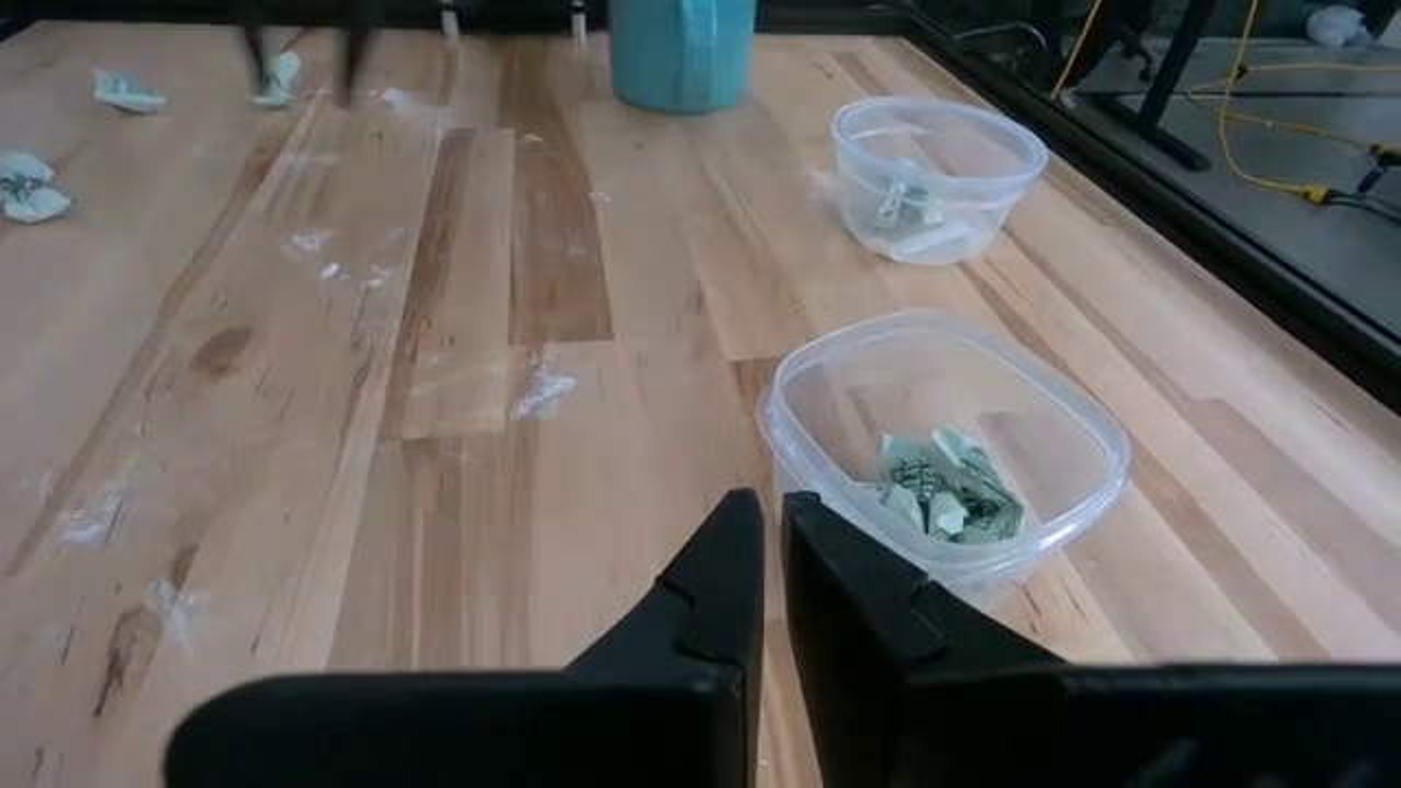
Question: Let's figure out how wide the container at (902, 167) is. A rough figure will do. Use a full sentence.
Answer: The container at (902, 167) is roughly 0.09 m across.

